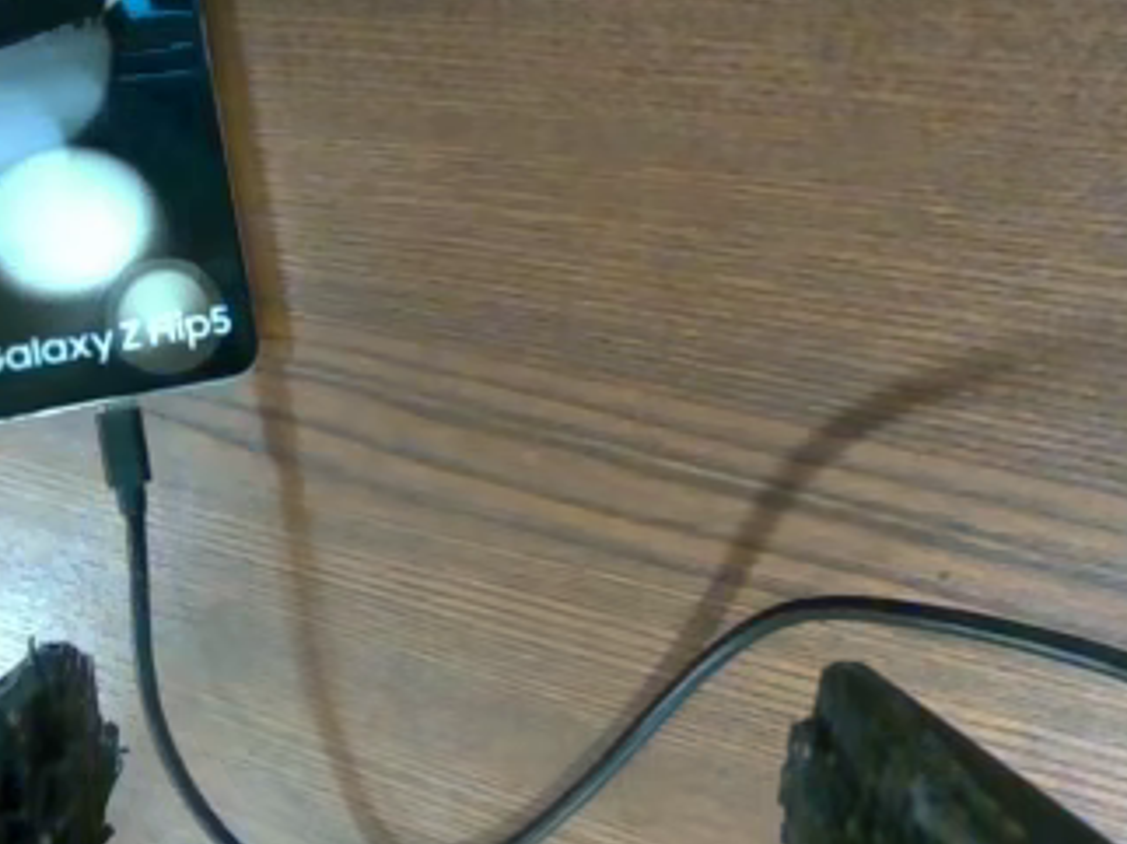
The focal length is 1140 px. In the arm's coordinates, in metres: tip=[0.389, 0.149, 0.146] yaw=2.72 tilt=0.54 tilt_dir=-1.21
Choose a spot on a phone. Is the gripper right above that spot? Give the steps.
Phone: pixel (78, 215)
Spot straight below the gripper: (758, 427)
Gap right in the picture ≈ -0.161 m
Gap up in the picture ≈ 0.045 m
Picture right, in the arm's axes = (cos(yaw), sin(yaw)) = (cos(2.72), sin(2.72)) = (-0.912, 0.409)
Picture up, in the arm's axes = (-sin(yaw), cos(yaw)) = (-0.409, -0.912)
Move = gap right × picture right + gap up × picture up = -0.161 × (-0.912, 0.409) + 0.045 × (-0.409, -0.912) = (0.128, -0.107) m
Target = tip + move = (0.389, 0.149) + (0.128, -0.107) = (0.517, 0.042) m
Length of the move = √(0.128² + (-0.107)²) = 0.167 m
Lined up (within 0.02 m)? 0.167 ≥ 0.02, so no
